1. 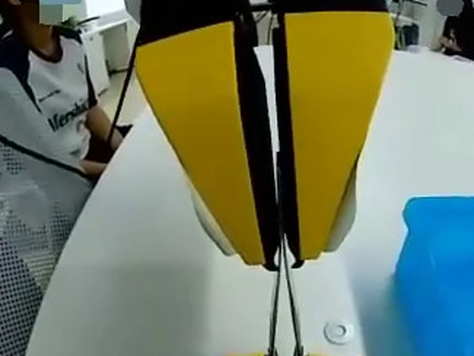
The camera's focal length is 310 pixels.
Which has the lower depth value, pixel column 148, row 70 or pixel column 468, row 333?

Pixel column 148, row 70.

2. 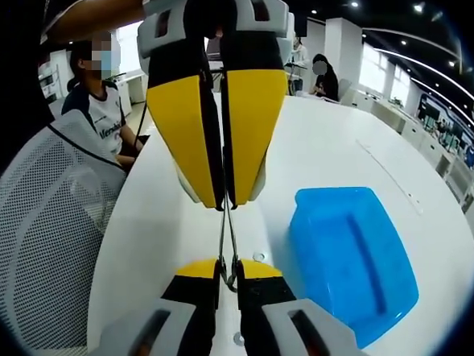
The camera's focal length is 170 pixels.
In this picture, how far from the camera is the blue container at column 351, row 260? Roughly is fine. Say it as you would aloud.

Fifteen centimetres.

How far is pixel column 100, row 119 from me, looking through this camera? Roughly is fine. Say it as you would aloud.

Fifty-two centimetres.

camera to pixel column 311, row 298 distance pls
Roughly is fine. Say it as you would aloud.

Twelve centimetres.

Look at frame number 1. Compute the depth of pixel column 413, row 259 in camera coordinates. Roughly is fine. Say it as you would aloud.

Thirteen centimetres.

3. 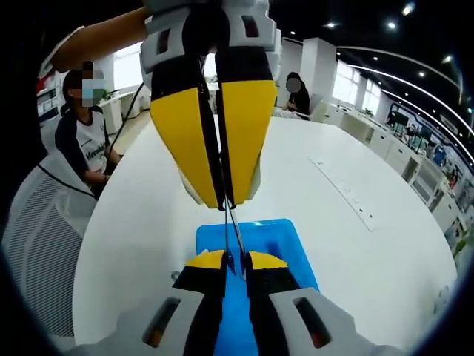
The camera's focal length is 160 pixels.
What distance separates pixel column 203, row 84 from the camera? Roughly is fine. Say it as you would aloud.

Six centimetres.

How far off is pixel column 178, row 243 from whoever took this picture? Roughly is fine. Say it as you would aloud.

Twenty-one centimetres.

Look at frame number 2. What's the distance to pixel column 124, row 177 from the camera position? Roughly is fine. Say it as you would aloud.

Twenty-five centimetres.

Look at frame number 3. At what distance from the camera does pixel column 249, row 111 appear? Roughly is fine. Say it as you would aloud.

Five centimetres.

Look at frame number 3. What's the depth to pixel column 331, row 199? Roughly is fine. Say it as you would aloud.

Thirty-one centimetres.

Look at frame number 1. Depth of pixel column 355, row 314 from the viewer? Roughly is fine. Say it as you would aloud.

Fifteen centimetres.

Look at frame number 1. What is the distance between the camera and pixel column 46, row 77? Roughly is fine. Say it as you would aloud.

Sixty-two centimetres.

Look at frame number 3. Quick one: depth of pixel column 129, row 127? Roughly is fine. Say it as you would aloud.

Two hundred sixty-nine centimetres.

